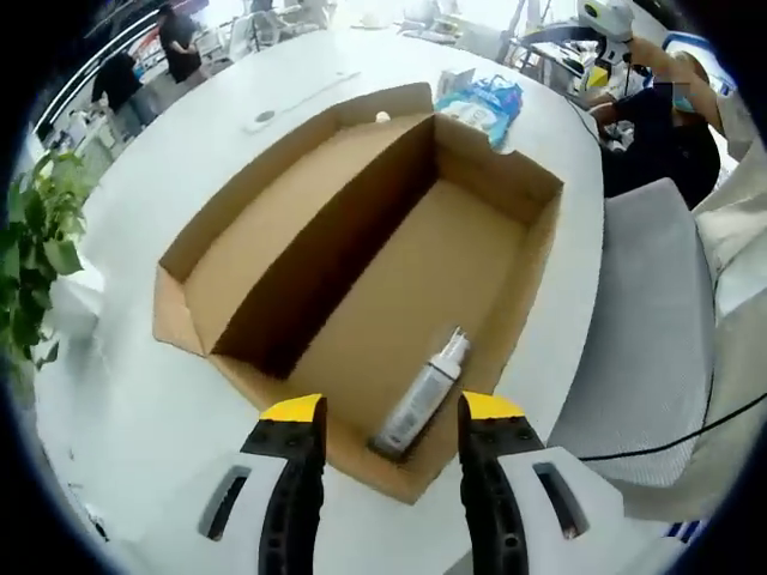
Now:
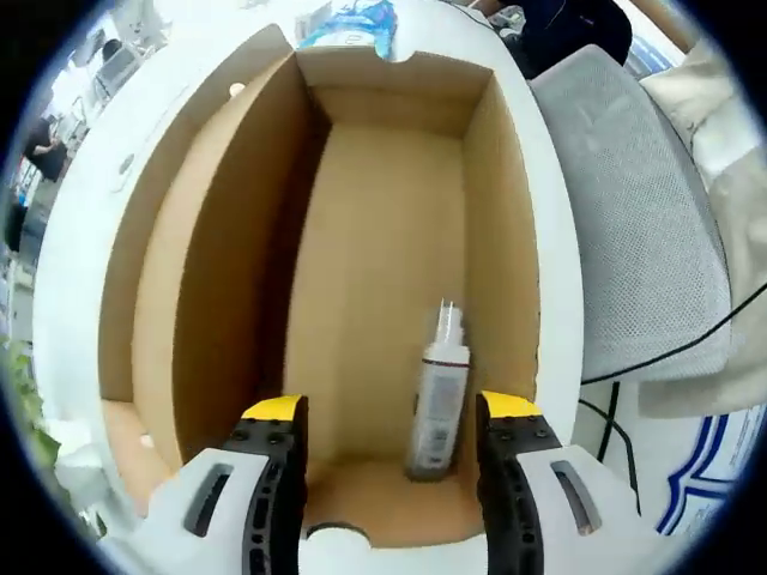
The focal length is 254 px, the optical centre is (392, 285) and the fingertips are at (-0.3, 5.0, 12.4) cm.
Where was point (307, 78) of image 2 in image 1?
[435, 135]
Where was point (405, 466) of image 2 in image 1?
[371, 435]
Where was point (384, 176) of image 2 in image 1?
[458, 232]
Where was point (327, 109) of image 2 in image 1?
[439, 163]
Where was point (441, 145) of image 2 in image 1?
[509, 225]
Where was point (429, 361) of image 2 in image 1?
[431, 364]
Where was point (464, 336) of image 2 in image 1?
[462, 360]
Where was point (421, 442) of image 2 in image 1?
[393, 420]
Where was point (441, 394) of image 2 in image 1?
[427, 391]
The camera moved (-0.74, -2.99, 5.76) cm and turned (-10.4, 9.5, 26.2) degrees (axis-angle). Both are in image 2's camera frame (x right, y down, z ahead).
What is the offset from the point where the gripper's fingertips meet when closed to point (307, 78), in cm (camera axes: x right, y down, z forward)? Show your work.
In image 1: (435, 135)
Lens distortion: too large to triangulate
Depth by eye: about 14.3 cm
Right of the camera: about -6.8 cm
Down from the camera: about -16.5 cm
Offset = (right, down, depth) - fingertips = (-6.8, -16.5, 14.3) - (-0.3, 5.0, 12.4) = (-6.5, -21.5, 1.9) cm
Is that point where the fingertips would close? no
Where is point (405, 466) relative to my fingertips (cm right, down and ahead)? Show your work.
In image 1: (371, 435)
Lens distortion: too large to triangulate
Depth by eye: about 13.5 cm
Right of the camera: about 0.8 cm
Down from the camera: about 11.9 cm
Offset = (right, down, depth) - fingertips = (0.8, 11.9, 13.5) - (-0.3, 5.0, 12.4) = (1.1, 6.9, 1.1) cm
Is that point where the fingertips would close? no
